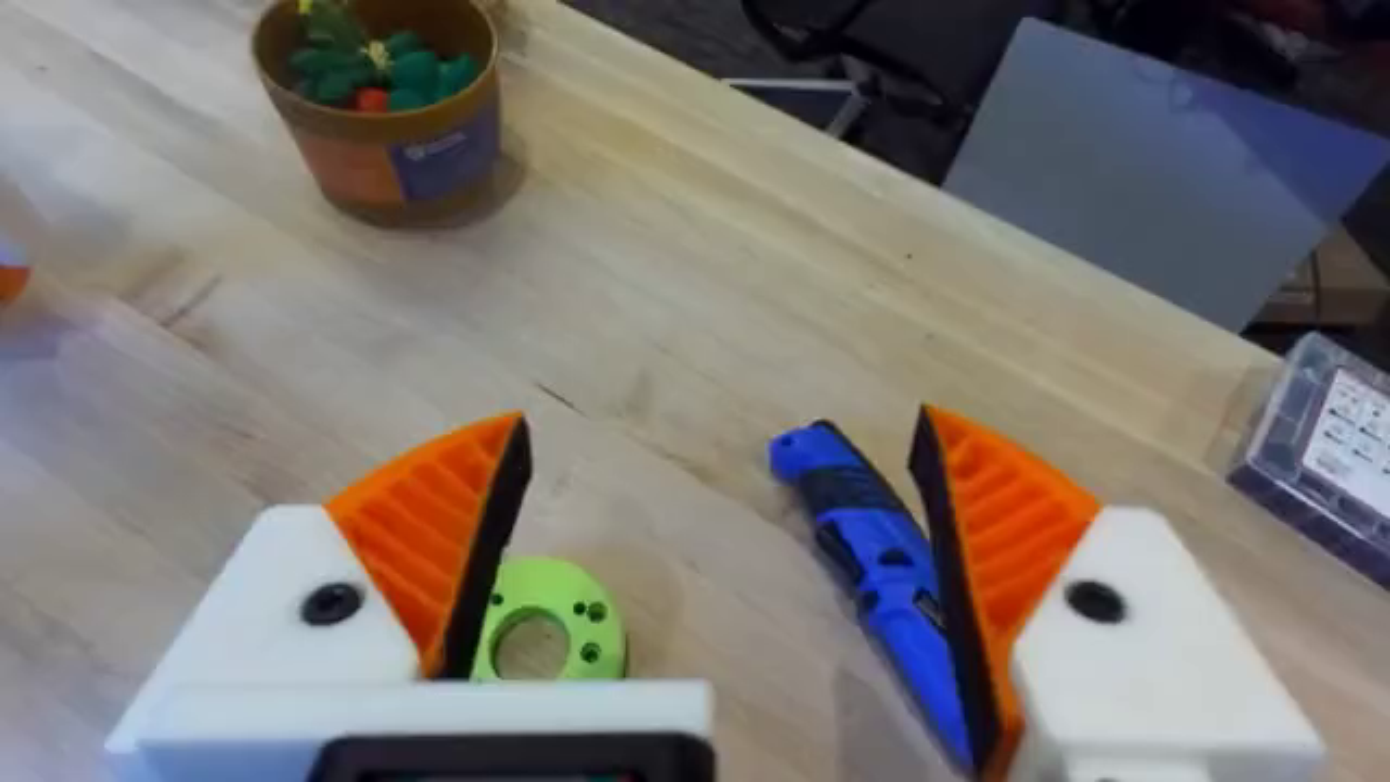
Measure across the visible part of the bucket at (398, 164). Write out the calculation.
Real size ≈ 12.0 cm
Edges: (281, 112), (498, 112)
Apparent size = 498 - 281 = 217 px
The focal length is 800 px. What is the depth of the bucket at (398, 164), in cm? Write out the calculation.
Distance from the camera = focal length · real size / apparent size = 800 · 12.0 / 217 = 44.2 cm
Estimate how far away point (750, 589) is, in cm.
42.4
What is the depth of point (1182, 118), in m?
1.28
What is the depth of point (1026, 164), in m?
1.41
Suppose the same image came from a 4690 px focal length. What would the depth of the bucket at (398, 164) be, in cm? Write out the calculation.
Distance from the camera = focal length · real size / apparent size = 4690 · 12.0 / 217 = 259.4 cm
